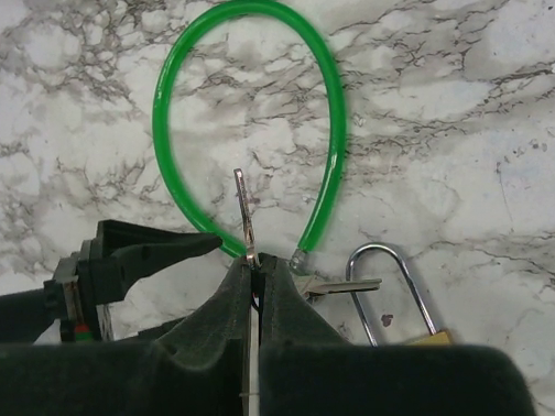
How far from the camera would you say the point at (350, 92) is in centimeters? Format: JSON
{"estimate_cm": 31.3}

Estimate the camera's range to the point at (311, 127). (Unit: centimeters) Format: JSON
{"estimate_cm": 32.9}

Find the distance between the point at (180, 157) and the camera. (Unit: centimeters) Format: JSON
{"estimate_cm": 39.9}

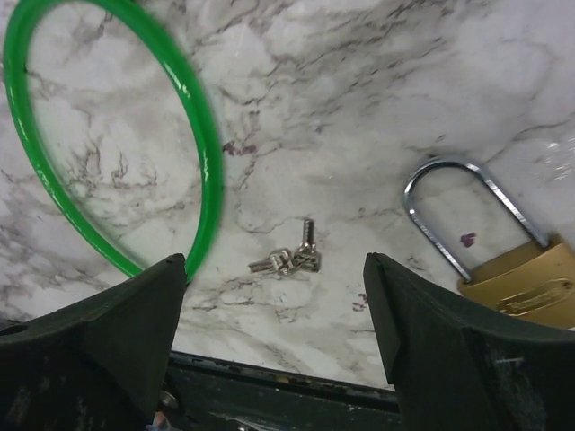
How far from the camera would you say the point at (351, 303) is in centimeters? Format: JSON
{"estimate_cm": 24.9}

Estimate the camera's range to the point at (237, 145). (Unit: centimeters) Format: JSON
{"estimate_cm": 22.3}

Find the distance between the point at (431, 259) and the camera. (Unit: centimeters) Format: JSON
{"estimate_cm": 20.9}

